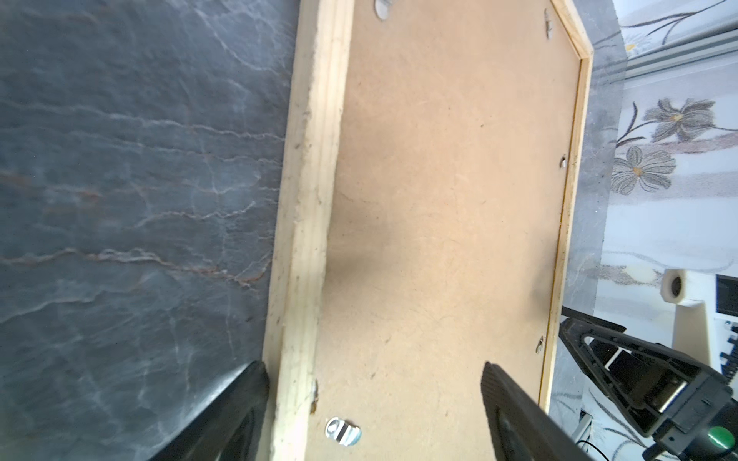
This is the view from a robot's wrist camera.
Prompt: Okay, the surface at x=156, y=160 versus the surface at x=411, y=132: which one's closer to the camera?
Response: The surface at x=156, y=160

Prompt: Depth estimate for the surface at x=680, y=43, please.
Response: About 50.9 cm

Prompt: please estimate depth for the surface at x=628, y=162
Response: About 57.2 cm

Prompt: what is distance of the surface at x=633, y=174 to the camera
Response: About 56.4 cm

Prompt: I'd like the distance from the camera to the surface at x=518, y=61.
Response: About 20.2 cm

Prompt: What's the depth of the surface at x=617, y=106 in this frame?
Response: About 49.1 cm

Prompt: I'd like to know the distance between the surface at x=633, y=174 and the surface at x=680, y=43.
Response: About 24.2 cm

